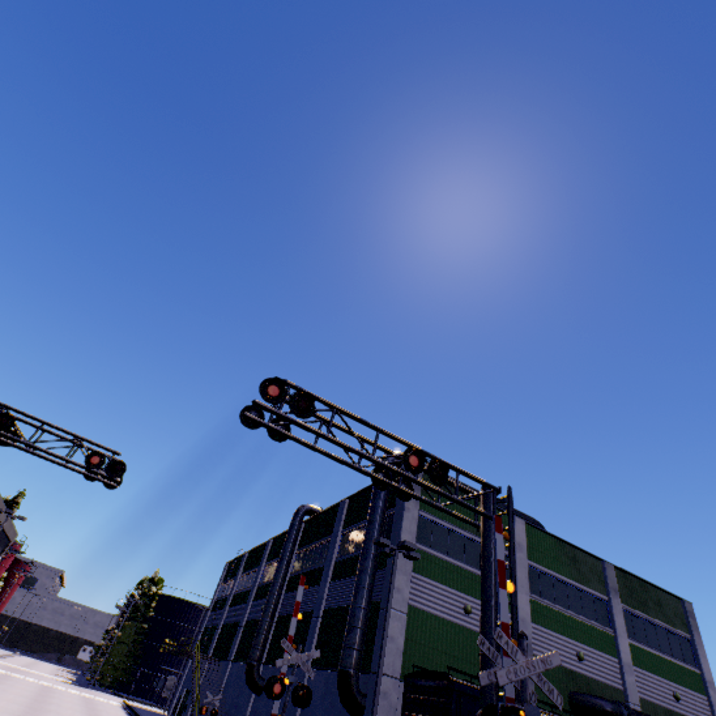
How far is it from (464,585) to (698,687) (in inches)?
745

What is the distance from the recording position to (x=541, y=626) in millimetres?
24086

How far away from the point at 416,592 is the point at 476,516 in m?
11.1

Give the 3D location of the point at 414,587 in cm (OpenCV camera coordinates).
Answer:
(282, 1167, 2144)

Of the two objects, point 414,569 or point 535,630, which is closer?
point 414,569

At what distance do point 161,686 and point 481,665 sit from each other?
68915 millimetres

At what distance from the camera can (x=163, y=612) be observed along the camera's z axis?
64.3 meters

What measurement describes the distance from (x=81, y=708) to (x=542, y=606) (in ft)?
112

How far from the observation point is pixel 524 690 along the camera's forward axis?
8829mm

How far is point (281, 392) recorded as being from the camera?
10.1 meters

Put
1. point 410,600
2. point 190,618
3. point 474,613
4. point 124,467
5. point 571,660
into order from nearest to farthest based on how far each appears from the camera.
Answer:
point 124,467
point 410,600
point 474,613
point 571,660
point 190,618

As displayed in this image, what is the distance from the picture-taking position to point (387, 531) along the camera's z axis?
954 inches

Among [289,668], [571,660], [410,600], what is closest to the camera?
[410,600]

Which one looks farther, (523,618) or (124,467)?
(523,618)

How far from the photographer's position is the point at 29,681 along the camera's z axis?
39.4m

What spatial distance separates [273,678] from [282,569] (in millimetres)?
15974

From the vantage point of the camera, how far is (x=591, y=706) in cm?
2199

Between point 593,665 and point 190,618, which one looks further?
point 190,618

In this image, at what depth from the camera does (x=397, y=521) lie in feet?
75.7

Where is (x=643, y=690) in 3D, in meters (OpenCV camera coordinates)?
(16.69, 19.64, 25.42)

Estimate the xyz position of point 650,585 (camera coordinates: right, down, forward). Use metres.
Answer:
(20.55, 16.26, 30.39)

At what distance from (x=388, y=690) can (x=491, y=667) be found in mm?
10991

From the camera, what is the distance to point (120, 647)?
57992mm
